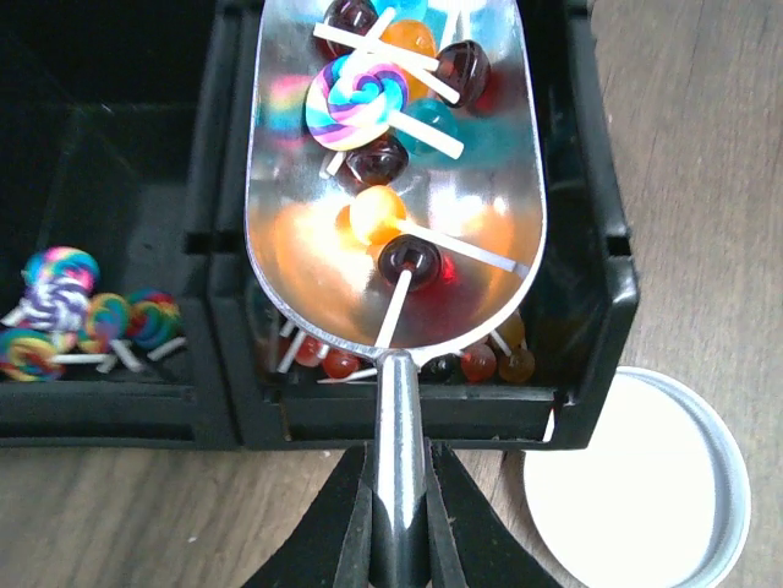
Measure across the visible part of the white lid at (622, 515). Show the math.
Actual size ≈ 8.7 cm
Edge pixels: (564, 567), (725, 425)
Size in pixels = √((725 − 564)² + (567 − 425)²) = 215 px
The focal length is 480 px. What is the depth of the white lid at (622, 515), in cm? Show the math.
Depth = focal length × actual size / size in pixels = 480 × 8.7 / 215 = 19.4 cm
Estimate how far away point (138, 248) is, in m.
0.22
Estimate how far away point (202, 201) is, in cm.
14.2
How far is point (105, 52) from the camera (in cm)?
22.1
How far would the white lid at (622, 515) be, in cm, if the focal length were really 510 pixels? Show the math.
Depth = focal length × actual size / size in pixels = 510 × 8.7 / 215 = 20.6 cm
